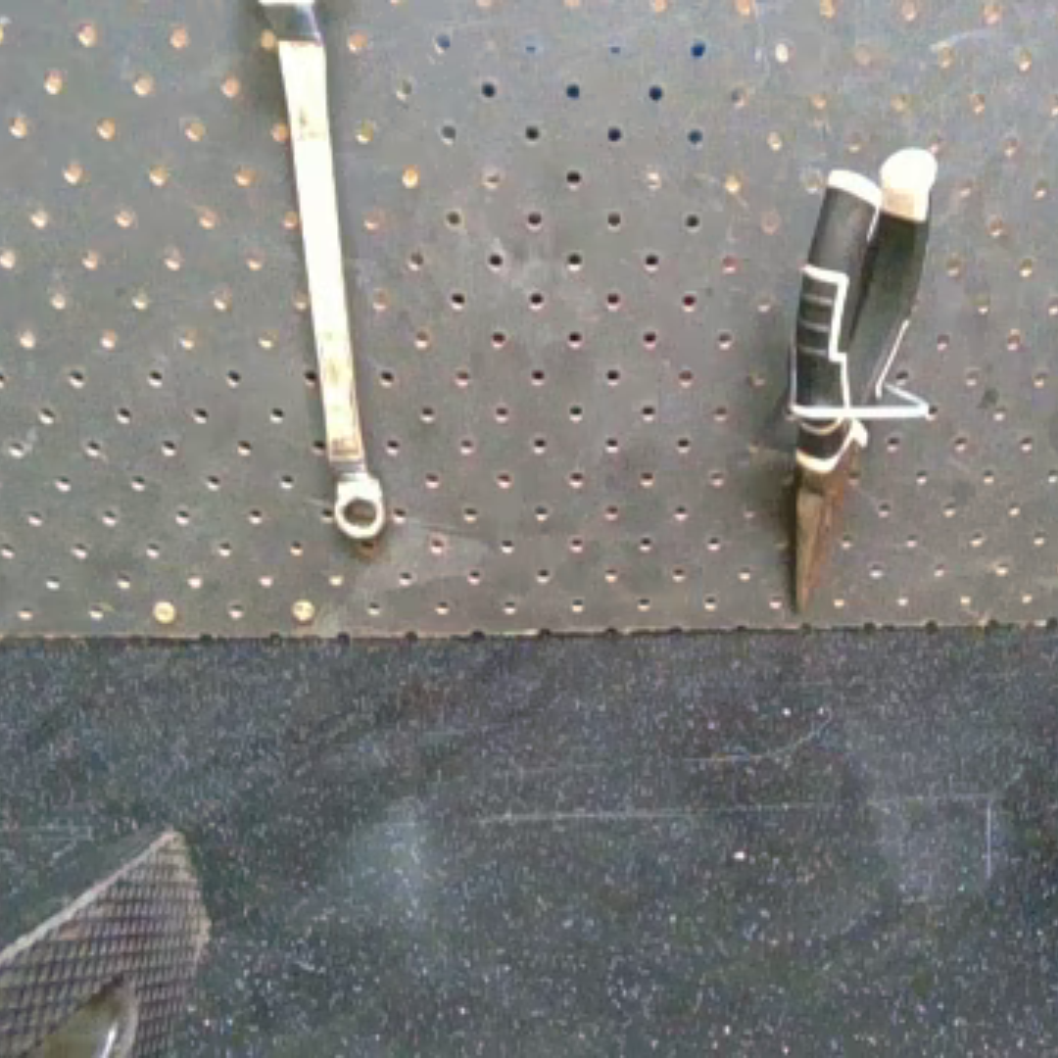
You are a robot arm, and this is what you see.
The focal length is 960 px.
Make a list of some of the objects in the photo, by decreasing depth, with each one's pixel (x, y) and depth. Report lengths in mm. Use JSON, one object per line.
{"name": "silver wrench", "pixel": [360, 506], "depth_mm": 352}
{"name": "black handled pliers", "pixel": [862, 274], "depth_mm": 313}

